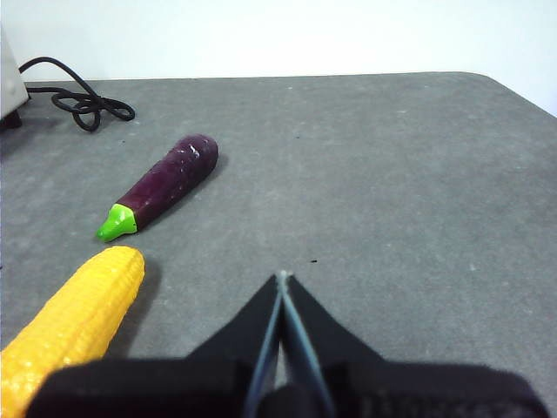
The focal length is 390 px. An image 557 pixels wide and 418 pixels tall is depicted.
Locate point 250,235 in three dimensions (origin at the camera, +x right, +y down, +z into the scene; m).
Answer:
(-0.031, 0.024, 0.338)

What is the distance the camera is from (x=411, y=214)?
36.3cm

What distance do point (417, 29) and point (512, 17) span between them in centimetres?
16.5

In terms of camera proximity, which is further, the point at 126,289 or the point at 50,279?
the point at 50,279

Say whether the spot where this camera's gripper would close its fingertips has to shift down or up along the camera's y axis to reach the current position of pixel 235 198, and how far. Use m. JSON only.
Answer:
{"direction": "up", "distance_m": 0.036}

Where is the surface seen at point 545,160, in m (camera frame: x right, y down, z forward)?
(0.295, -0.054, 0.448)

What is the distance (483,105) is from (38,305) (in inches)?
24.11

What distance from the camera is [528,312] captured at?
26.7 centimetres

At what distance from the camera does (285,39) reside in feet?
2.286

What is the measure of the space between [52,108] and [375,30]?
0.544m

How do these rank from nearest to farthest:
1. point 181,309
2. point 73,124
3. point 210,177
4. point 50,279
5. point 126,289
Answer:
1. point 126,289
2. point 181,309
3. point 50,279
4. point 210,177
5. point 73,124

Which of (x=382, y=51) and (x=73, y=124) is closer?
(x=73, y=124)

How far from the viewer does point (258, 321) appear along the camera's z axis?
3.71 inches

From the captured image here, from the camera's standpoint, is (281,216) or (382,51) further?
(382,51)

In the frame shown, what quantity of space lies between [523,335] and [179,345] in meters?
0.218

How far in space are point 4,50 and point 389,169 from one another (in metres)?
0.499

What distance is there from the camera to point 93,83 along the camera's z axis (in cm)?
70.3

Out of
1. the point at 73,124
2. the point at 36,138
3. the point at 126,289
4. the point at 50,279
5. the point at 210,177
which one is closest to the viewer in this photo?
the point at 126,289

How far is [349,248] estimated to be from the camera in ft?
1.059

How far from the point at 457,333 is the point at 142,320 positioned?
0.675ft

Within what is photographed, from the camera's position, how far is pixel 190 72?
0.722 metres

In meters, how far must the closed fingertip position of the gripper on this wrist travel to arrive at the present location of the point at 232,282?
0.166

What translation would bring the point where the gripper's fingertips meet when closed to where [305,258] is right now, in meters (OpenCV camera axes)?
(0.016, 0.015, 0.180)

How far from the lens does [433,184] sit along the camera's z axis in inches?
16.02

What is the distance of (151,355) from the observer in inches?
9.45

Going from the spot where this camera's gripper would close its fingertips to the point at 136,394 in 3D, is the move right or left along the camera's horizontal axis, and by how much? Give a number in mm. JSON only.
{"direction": "left", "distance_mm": 19}

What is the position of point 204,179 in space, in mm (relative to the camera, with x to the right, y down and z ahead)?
(-86, -30, 417)
